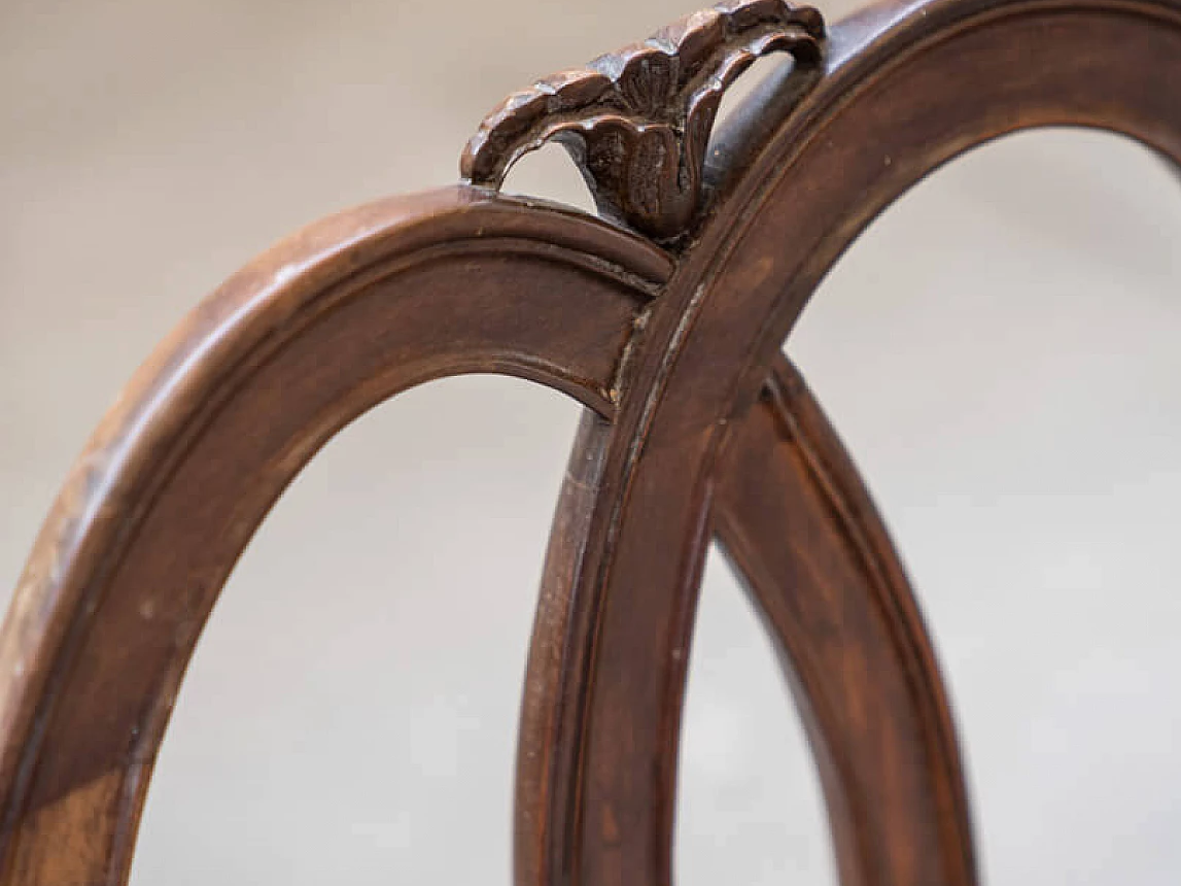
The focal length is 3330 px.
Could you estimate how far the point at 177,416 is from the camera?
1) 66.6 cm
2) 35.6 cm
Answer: 1
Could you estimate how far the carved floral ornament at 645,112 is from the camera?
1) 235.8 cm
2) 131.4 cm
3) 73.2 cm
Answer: 3
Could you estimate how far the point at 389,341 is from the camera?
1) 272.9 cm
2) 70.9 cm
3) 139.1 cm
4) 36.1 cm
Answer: 2
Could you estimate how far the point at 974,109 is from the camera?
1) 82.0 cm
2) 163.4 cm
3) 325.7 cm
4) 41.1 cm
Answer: 1
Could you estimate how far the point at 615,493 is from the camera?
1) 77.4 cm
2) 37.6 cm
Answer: 1
